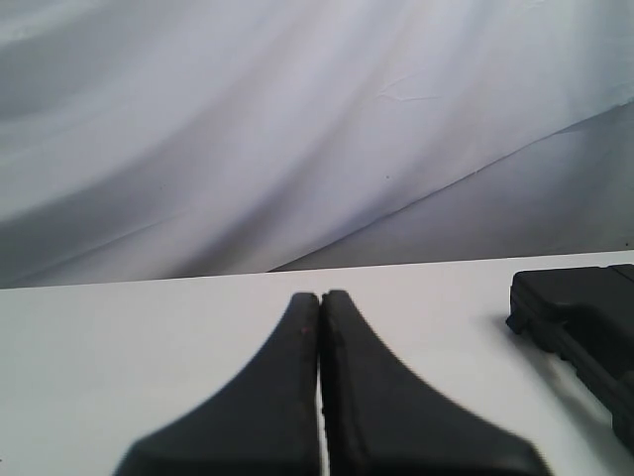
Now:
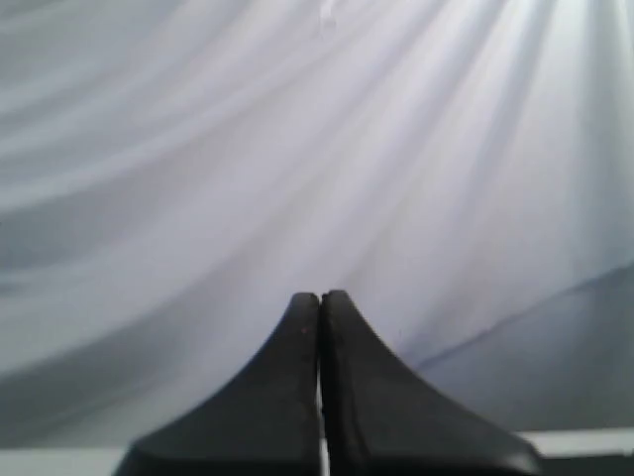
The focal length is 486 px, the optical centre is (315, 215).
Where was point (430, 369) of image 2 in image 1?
[415, 211]
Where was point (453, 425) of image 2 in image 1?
on the gripper
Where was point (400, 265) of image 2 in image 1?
[391, 106]
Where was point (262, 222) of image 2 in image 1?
[242, 60]
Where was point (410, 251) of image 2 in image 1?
[402, 90]
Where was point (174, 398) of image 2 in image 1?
[166, 241]
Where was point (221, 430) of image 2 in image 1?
on the gripper
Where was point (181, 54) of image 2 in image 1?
out of view
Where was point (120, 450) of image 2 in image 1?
[115, 285]
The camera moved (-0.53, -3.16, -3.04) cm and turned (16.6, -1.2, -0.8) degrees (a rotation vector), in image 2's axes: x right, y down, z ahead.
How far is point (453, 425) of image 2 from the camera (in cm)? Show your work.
Same point in image 1: it moves with the camera, so can't triangulate
Depth ≈ 6.2 cm
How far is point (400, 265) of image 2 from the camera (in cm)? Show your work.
Same point in image 1: (391, 106)
Lens distortion: small
With the camera's turn undone = (391, 106) rotated by (-16.6, 1.2, 0.8) degrees = (400, 250)
Parallax in y = 250 − 265 = -15 px
Pixels from centre = 250 − 215 = 35 px
Depth = (focal length × move down − pixels from centre × move ahead) ÷ parallax = (486 × (-3.16) − 35 × (-3.04)) ÷ (-15) = (-1535.76 − (-106.4)) ÷ (-15) = -1429.36 ÷ (-15) = 95.3 cm
